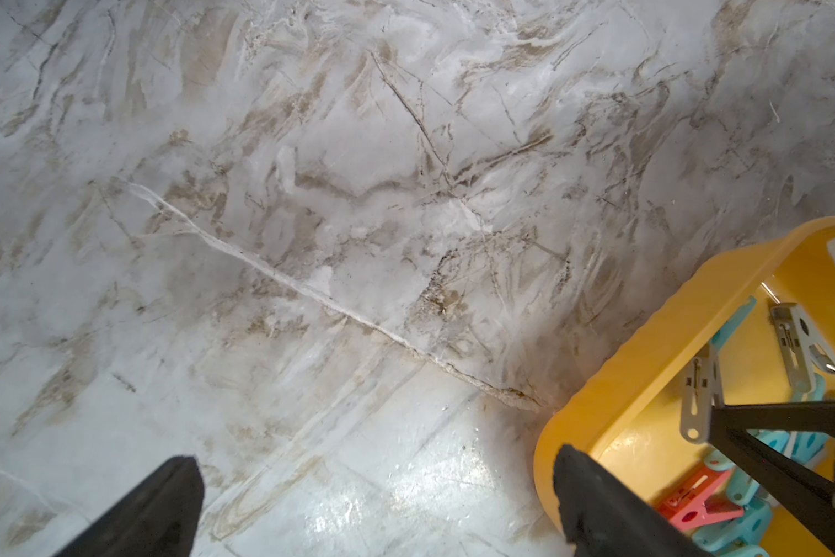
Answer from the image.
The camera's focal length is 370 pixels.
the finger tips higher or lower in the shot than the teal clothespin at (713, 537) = higher
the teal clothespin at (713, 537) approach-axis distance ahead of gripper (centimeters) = 7.3
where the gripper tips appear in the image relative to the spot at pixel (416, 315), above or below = below
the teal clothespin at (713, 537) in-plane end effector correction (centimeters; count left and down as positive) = -21.2, +16.6
